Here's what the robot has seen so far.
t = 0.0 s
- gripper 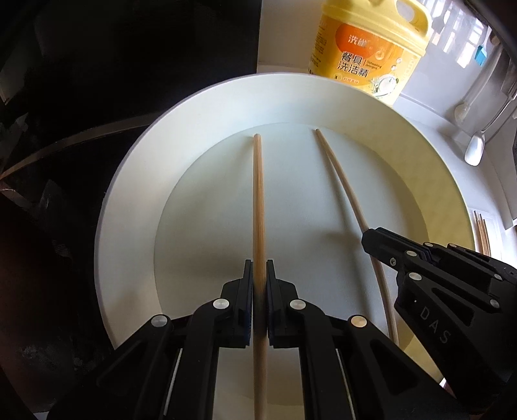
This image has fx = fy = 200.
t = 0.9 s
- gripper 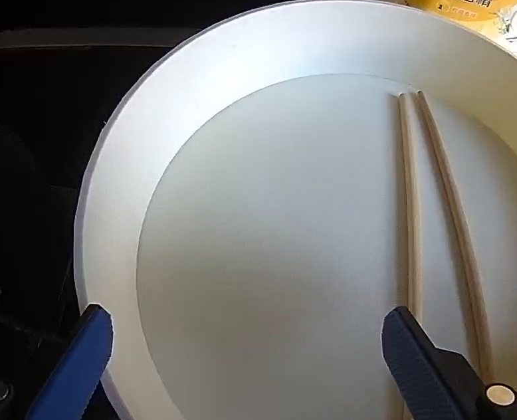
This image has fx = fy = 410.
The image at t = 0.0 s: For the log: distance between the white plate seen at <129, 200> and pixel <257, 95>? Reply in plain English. The straight-line distance between the white plate seen at <129, 200> and pixel <257, 95> is 135 millimetres.
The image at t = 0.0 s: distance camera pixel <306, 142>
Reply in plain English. The distance from the camera to pixel <306, 142> comes out to 181 millimetres.
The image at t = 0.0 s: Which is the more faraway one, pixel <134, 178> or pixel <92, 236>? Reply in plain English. Of pixel <134, 178> and pixel <92, 236>, the more distant from the viewpoint is pixel <92, 236>.
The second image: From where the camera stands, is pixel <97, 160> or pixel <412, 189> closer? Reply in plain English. Between pixel <97, 160> and pixel <412, 189>, the one that comes first in depth is pixel <97, 160>.
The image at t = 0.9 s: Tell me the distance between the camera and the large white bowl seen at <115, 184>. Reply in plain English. Seen from the camera, the large white bowl seen at <115, 184> lies at a depth of 177 millimetres.
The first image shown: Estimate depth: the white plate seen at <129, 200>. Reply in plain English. From the lens, the white plate seen at <129, 200> is about 106 millimetres away.
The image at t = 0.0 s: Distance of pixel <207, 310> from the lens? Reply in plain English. Pixel <207, 310> has a depth from the camera of 70 millimetres.
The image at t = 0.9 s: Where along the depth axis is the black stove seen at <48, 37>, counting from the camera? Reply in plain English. The distance from the camera to the black stove seen at <48, 37> is 319 millimetres.
